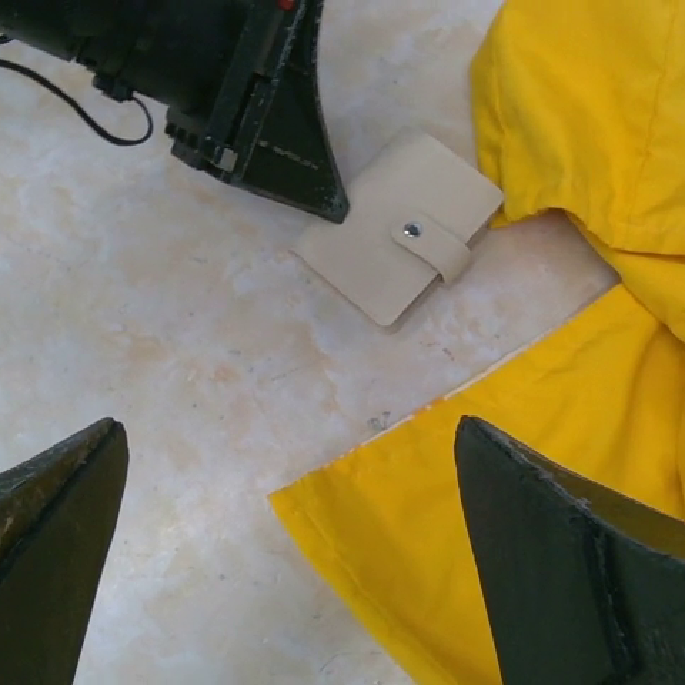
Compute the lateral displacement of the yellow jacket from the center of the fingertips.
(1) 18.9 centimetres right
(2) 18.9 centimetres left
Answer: (1)
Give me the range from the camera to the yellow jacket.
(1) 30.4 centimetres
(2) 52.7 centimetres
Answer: (1)
